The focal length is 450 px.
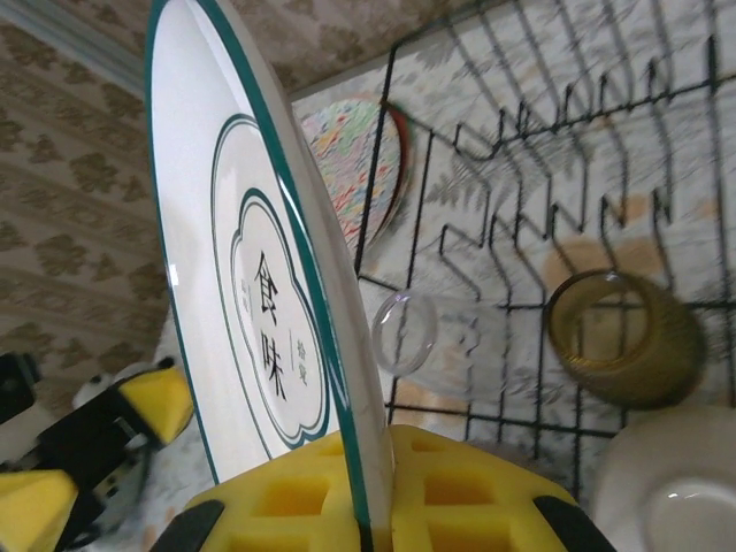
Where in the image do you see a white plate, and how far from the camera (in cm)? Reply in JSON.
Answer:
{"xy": [231, 230], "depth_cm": 16.6}

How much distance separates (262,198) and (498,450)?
0.230 m

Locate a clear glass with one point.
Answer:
(449,339)

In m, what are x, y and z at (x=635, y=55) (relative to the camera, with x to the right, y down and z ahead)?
(0.208, -0.173, 0.349)

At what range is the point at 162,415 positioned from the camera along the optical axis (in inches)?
13.09

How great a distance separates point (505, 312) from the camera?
0.354 metres

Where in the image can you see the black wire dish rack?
[552,196]

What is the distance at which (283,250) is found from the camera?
0.398 ft

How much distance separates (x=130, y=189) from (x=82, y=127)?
0.377 feet

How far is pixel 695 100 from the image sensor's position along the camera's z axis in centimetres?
31.1

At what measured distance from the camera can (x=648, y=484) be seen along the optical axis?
0.631 ft

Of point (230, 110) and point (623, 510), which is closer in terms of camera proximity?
point (230, 110)

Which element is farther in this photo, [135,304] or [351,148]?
[135,304]

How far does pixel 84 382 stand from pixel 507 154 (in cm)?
71.3

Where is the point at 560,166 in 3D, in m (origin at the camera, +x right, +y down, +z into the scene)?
(0.154, -0.089, 0.362)

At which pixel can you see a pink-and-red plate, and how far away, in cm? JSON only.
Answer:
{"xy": [357, 173], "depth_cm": 50.4}

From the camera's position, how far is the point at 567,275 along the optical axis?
1.087ft

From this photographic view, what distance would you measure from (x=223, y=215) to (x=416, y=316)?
5.72 inches

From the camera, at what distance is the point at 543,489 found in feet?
0.212

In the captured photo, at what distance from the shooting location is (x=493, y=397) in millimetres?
338

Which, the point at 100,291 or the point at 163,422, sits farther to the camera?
the point at 100,291

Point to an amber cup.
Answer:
(621, 339)
